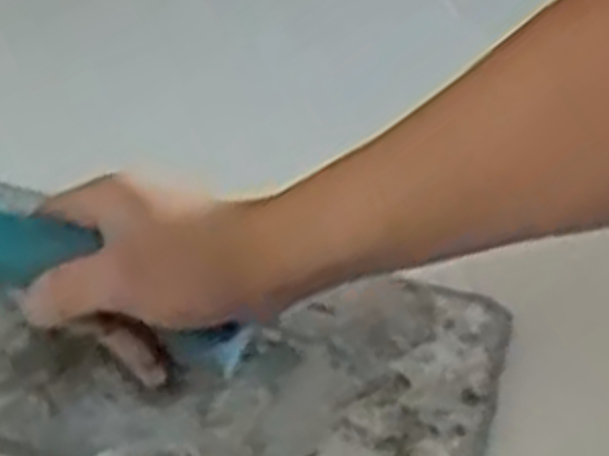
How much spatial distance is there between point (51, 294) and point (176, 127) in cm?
35.9

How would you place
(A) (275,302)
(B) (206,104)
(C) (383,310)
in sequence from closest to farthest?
(A) (275,302) < (C) (383,310) < (B) (206,104)

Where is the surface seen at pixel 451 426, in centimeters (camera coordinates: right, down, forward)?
(6.5, 8.8, 60.4)

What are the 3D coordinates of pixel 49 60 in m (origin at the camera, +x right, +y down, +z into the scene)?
(-0.174, -0.115, 0.929)

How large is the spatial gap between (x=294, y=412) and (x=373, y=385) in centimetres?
4.0

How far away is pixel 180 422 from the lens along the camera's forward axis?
60.7 cm

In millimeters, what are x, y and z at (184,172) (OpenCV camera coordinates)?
(-84, -39, 950)

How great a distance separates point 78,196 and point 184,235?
68 mm

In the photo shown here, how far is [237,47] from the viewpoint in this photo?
3.072ft

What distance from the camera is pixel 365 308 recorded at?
0.65m

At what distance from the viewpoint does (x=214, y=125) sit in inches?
37.10

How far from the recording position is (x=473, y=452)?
598mm

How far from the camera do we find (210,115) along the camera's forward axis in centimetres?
94.0

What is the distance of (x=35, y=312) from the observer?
0.60m

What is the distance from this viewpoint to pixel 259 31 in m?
0.94

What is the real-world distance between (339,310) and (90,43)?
14.07 inches

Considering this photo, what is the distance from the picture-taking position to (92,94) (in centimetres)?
93.9

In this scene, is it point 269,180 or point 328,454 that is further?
point 269,180

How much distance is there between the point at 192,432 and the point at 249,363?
0.154 ft

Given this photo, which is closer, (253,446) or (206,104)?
(253,446)

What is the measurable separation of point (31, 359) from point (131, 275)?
0.296 feet

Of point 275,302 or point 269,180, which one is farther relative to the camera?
point 269,180

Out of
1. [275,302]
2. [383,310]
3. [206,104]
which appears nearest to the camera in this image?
[275,302]
